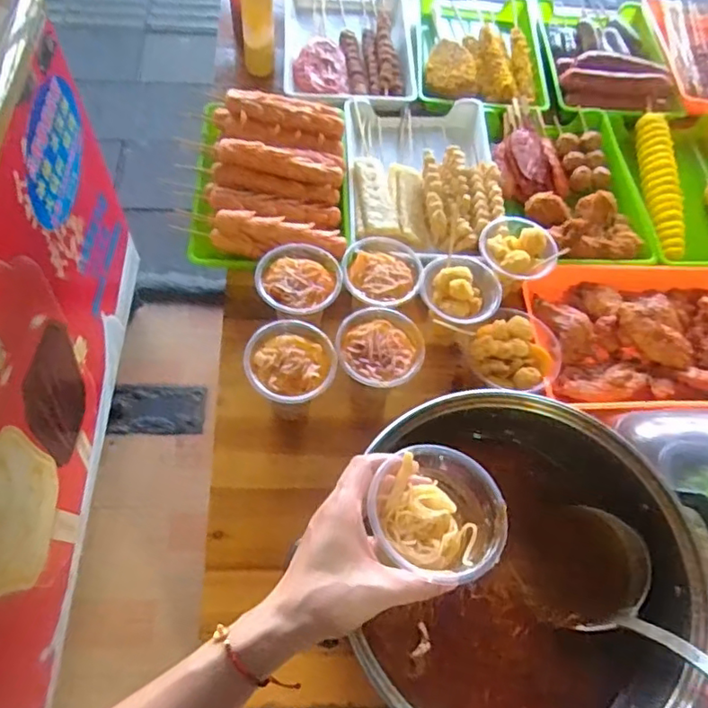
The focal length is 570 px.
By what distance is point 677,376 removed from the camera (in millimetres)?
745

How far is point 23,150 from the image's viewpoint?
0.911 meters

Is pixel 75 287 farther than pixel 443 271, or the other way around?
pixel 75 287

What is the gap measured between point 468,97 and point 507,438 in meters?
0.592

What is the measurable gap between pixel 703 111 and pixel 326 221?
72.7 cm

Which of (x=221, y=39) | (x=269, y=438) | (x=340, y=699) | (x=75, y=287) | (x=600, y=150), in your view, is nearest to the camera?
(x=340, y=699)

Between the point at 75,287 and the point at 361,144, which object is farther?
the point at 75,287

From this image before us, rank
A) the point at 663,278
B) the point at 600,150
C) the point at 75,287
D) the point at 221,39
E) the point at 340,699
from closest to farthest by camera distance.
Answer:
the point at 340,699 → the point at 663,278 → the point at 600,150 → the point at 221,39 → the point at 75,287

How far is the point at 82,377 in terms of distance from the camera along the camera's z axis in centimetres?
121.6

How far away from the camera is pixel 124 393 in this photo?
1.513 m

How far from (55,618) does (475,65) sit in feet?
4.135

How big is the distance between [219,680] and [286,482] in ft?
1.114

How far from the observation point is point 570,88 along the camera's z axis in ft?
3.241

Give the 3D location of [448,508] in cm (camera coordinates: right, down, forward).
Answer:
(6.9, 11.4, 41.7)

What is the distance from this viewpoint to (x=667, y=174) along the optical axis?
89.6cm

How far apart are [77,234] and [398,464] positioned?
1.022 meters

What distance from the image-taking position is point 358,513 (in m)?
0.369

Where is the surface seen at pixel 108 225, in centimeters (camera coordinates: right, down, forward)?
(-57.9, -30.0, 134.1)

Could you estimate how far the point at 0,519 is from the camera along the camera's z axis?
0.912 m

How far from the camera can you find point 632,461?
1.728 ft

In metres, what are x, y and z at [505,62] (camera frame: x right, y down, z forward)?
(0.253, -0.488, 0.993)

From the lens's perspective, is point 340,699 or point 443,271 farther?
point 443,271

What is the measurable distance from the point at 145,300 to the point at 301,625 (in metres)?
1.432
